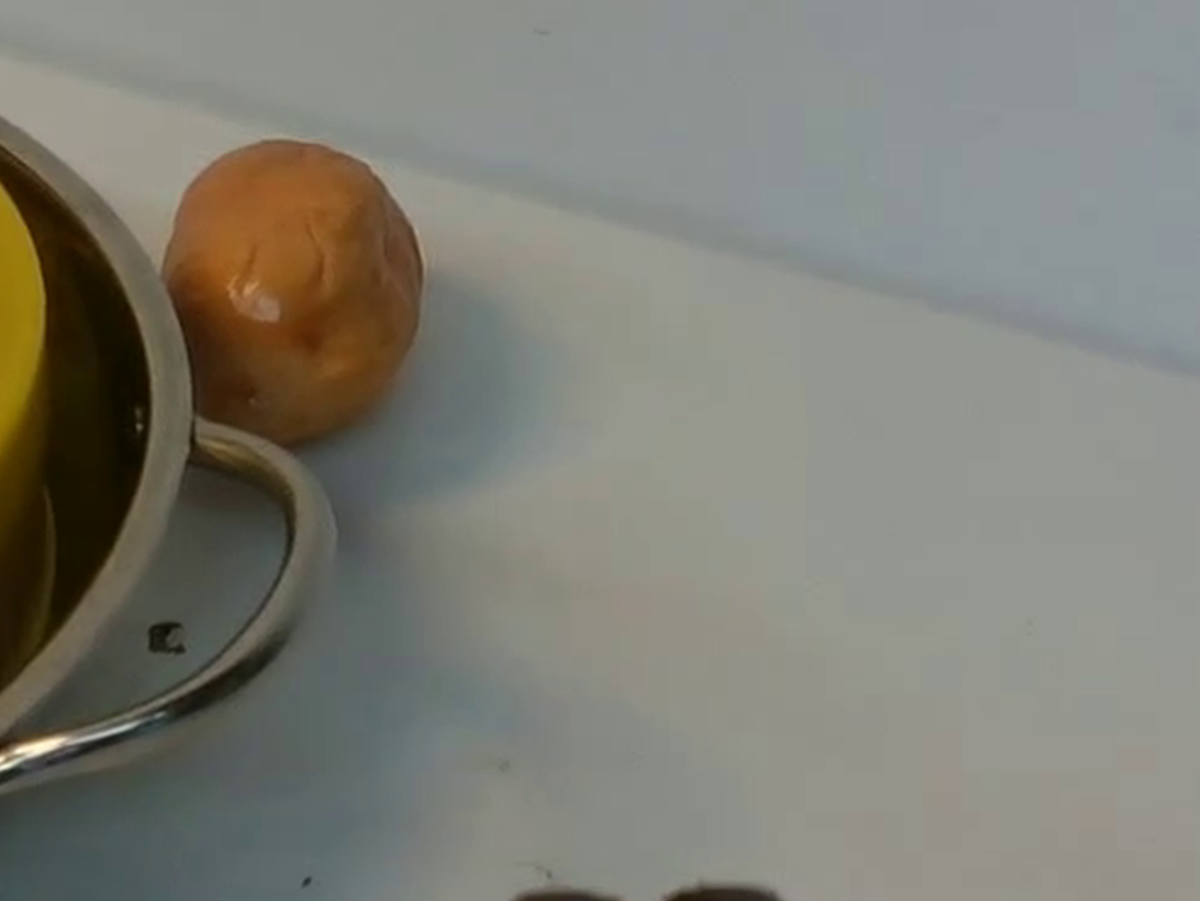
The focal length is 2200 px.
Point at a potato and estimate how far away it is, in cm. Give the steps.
Pixel: (290, 249)
Opposite edges: (261, 141), (334, 429)
Size in pixels = √((334 - 261)² + (429 - 141)²) = 297 px
Actual size ≈ 7.2 cm
Depth = focal length · actual size / size in pixels = 2200 · 7.2 / 297 = 53.3 cm
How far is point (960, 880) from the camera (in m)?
0.465
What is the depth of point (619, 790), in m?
0.470
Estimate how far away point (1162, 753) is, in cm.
50.2
